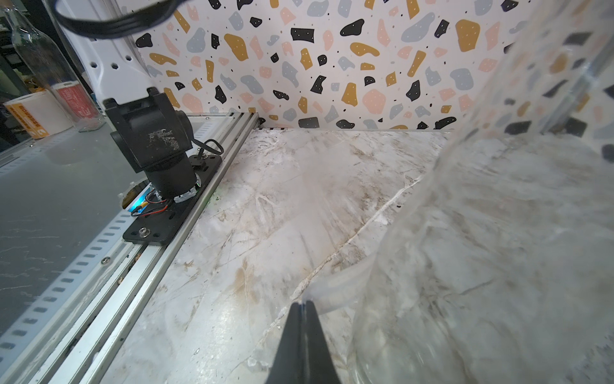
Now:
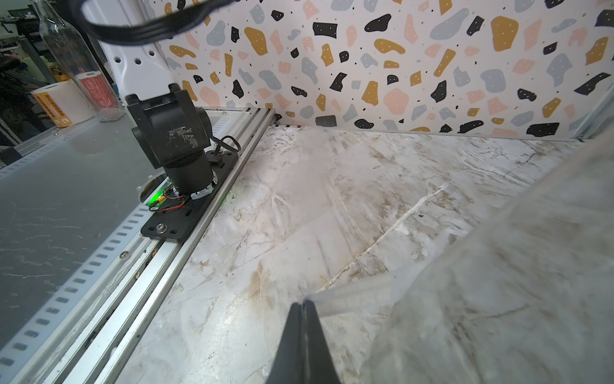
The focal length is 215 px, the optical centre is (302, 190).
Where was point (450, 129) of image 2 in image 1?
[426, 126]
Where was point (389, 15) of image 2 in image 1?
[362, 20]
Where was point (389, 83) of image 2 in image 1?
[366, 84]
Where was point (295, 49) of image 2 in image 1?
[275, 54]
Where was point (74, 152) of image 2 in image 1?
[51, 162]
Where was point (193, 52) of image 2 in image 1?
[173, 59]
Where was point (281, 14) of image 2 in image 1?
[259, 21]
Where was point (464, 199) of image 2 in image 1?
[438, 189]
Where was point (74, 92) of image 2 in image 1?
[51, 103]
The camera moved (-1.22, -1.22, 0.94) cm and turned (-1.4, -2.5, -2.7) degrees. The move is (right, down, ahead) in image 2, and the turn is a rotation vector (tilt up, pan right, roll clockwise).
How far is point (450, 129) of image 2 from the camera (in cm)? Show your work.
Same point in image 1: (426, 126)
Lens distortion: small
With the camera's turn undone = (426, 126) rotated by (1.4, 2.5, 2.7) degrees = (443, 125)
Shift in x = 443 - 450 = -7 px, too small to triangulate
Depth ≈ 53.4 cm
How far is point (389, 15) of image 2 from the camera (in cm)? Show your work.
Same point in image 1: (362, 20)
Lens distortion: small, but non-square pixels can throw off triangulation
Depth ≈ 42.9 cm
